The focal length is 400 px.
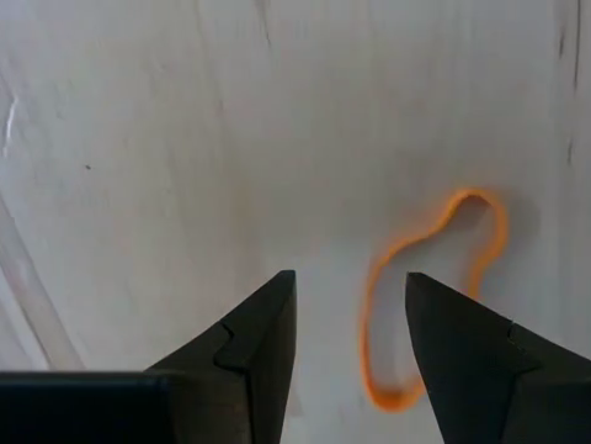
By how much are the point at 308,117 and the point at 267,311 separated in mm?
56

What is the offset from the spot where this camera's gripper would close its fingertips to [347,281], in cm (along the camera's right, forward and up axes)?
(0.1, 1.5, 0.1)

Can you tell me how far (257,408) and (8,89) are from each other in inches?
4.53

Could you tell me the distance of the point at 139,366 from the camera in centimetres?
14.4

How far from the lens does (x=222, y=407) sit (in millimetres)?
49

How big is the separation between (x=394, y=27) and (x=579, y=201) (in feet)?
0.231

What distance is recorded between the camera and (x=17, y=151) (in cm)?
12.3

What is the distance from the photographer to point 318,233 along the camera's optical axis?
0.394 feet

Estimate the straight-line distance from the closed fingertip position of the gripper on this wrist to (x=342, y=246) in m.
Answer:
0.017

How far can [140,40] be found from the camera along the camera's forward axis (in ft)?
0.356

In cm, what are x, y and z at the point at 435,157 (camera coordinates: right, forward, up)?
(3.9, 10.9, 1.8)

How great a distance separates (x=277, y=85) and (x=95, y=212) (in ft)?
0.227

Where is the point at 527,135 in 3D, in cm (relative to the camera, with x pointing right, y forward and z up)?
(6.3, 10.4, 2.3)

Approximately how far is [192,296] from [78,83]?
7.1cm

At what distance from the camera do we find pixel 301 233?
12.1cm

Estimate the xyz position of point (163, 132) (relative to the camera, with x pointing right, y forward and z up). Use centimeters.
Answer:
(-3.8, 11.6, 2.6)

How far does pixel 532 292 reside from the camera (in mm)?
118

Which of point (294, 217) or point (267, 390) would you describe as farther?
point (294, 217)

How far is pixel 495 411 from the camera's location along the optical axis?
0.061 m

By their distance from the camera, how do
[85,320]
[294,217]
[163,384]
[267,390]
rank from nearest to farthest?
[163,384] < [267,390] < [294,217] < [85,320]

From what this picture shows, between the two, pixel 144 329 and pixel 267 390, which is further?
pixel 144 329

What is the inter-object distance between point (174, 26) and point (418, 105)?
68mm

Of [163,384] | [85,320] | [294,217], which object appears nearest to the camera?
[163,384]

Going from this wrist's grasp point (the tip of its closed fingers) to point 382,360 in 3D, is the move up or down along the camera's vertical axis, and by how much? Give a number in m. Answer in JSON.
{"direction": "down", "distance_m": 0.026}

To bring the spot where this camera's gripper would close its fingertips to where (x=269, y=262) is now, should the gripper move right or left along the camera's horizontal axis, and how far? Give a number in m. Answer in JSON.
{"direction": "left", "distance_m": 0.023}

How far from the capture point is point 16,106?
0.389 ft

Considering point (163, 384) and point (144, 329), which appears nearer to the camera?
point (163, 384)
